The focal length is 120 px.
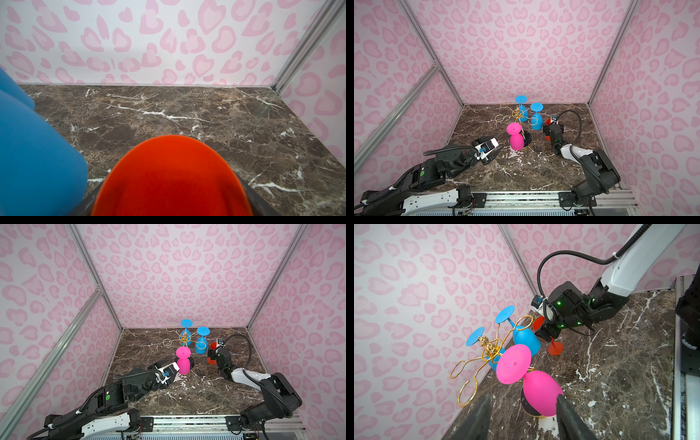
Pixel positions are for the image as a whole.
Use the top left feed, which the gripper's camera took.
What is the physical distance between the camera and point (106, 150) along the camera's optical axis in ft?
0.851

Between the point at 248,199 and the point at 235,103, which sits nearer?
the point at 248,199

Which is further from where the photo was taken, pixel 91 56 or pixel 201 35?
pixel 91 56

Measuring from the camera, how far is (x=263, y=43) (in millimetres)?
372

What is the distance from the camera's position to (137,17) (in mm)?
329

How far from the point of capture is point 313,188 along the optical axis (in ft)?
0.719

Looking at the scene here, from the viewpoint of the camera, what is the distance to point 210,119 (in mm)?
322

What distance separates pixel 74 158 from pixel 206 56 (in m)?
0.410

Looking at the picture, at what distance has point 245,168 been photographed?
241 millimetres

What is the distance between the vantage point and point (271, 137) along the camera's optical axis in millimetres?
292

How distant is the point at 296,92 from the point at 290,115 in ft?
0.423

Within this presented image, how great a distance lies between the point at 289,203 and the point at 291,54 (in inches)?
16.16

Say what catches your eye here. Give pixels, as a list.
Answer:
- smooth orange wine glass (172,177)

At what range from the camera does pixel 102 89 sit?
1.324 feet

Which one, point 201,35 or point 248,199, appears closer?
point 248,199

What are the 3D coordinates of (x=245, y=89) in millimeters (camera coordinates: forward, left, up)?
(419, -254, 62)

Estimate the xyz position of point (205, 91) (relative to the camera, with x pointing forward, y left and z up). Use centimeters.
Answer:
(40.8, -11.1, 5.4)

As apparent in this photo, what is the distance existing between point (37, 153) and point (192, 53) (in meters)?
0.403
